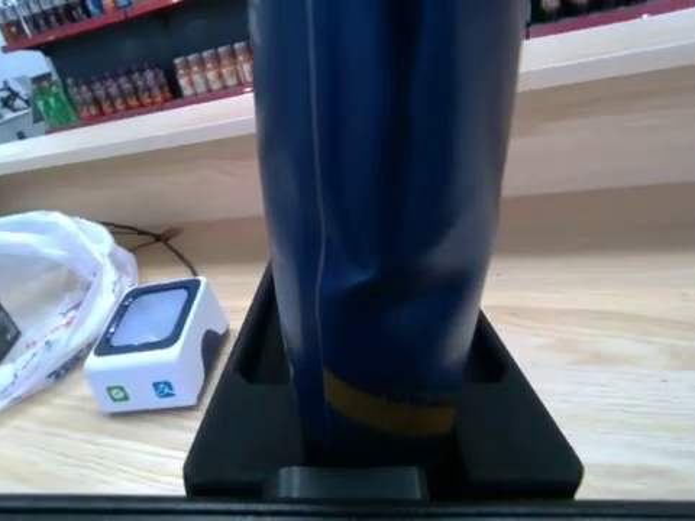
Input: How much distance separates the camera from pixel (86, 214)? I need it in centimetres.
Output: 81.5 cm
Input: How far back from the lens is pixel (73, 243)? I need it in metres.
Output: 0.604 m
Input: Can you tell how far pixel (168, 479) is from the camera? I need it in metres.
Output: 0.357 m
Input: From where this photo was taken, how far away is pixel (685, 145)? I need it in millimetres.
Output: 510 mm
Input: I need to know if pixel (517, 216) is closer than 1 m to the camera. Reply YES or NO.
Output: YES
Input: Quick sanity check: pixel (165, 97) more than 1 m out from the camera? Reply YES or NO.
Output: YES
